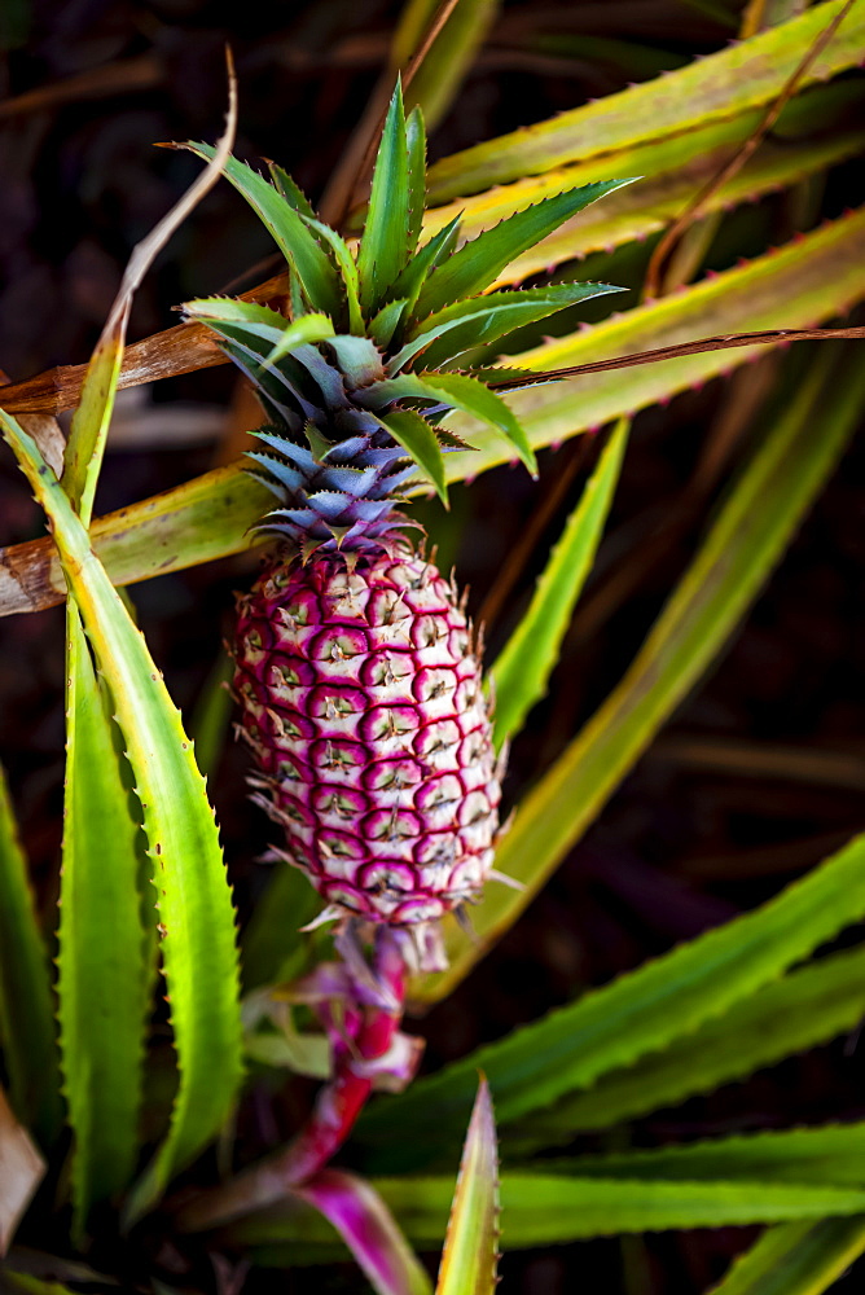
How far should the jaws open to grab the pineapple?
8.0 centimeters
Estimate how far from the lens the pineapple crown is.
36.7 centimeters
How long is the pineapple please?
24.5 centimeters
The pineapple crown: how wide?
12.6 centimeters
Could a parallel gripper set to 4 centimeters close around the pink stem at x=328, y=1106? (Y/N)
Y
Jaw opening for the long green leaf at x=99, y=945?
2.6 centimeters
